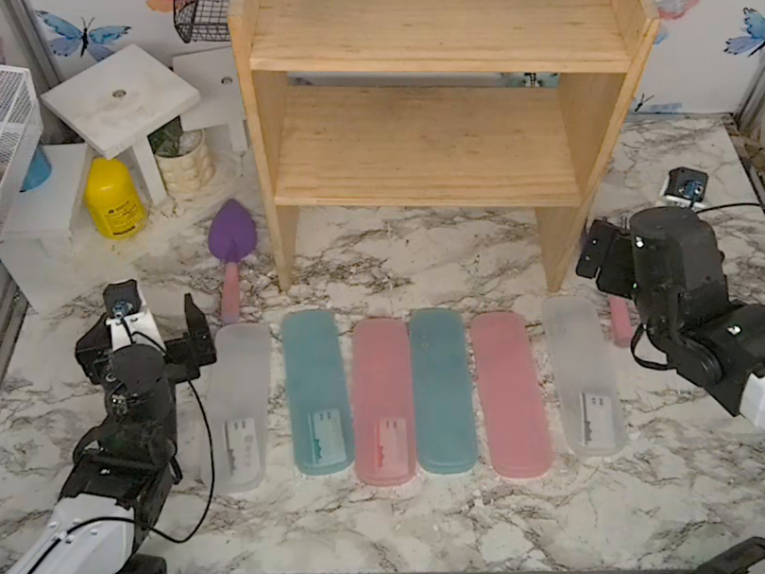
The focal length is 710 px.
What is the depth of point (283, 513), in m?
0.832
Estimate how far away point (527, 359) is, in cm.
95.7
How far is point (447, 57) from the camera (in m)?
0.695
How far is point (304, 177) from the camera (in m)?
0.882
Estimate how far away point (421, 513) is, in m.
0.832
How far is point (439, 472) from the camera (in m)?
0.859
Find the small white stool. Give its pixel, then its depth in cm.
(117, 104), 94.2 cm
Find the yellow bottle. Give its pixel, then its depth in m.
(113, 200), 0.994 m
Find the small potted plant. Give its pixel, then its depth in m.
(183, 157), 1.067 m
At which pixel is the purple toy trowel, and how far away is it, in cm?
(233, 235), 108.8 cm
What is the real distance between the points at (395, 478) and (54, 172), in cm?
59.5
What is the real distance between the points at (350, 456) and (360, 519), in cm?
7.0
